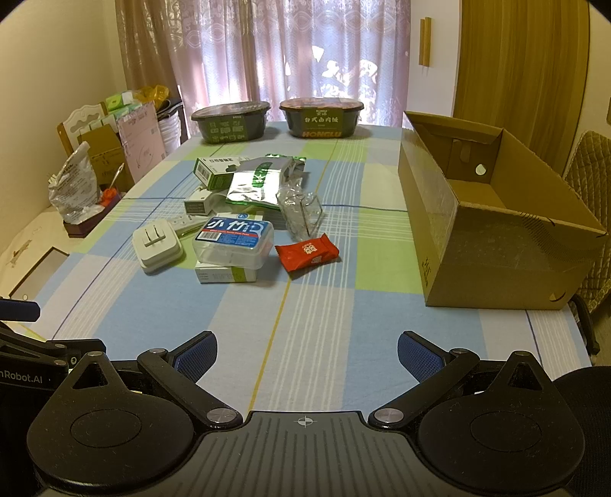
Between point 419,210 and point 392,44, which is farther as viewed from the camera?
point 392,44

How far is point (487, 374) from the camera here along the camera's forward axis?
74 mm

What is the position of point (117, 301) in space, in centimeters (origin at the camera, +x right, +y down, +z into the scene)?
(-24.1, 4.6, 30.9)

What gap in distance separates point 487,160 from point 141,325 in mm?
640

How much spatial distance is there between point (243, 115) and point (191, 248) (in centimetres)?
41.0

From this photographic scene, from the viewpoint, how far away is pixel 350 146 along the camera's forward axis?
2.045 ft

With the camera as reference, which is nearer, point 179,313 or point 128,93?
point 179,313

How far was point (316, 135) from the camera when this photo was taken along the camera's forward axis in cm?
65.8

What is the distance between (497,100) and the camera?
23.46 inches

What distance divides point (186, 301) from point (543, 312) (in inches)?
17.31

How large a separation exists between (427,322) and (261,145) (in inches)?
22.39

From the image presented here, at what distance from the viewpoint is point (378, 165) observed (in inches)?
21.70

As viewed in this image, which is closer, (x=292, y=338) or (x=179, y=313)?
(x=292, y=338)

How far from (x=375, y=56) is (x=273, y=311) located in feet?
5.052

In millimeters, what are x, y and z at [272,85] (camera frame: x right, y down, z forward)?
(-186, -1032, 1403)

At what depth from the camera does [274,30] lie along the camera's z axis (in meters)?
1.163

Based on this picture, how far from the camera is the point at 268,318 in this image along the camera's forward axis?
292mm

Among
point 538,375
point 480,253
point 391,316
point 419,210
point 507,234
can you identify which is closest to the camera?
point 538,375

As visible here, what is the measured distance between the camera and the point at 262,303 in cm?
30.6

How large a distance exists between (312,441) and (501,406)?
0.046 m

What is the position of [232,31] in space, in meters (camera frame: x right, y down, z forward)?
(-0.397, -1.287, 1.147)

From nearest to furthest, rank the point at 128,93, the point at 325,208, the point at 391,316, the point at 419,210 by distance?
the point at 391,316, the point at 419,210, the point at 325,208, the point at 128,93

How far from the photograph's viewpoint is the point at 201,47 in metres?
1.230
